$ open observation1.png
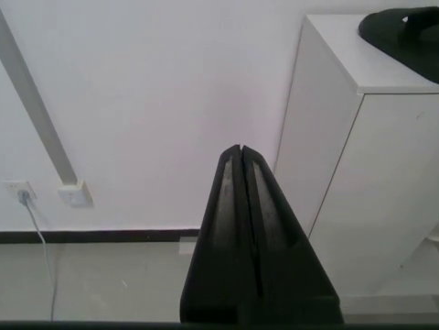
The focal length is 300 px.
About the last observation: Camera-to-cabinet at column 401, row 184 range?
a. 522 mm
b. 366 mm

a. 522 mm

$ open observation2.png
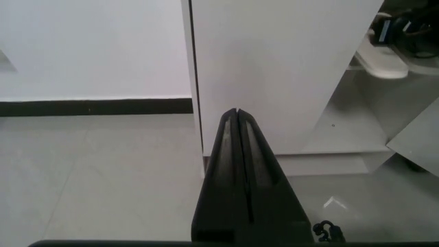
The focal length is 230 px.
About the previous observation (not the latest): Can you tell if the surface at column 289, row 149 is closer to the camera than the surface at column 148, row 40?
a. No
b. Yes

a. No

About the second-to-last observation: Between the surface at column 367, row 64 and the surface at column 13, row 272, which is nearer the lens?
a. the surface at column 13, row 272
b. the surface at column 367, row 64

b. the surface at column 367, row 64

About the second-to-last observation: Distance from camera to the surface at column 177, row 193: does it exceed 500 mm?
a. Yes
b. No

a. Yes

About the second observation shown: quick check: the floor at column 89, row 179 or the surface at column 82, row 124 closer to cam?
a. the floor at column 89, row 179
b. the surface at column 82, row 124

a. the floor at column 89, row 179

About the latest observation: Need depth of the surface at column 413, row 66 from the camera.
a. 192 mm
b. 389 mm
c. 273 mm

b. 389 mm

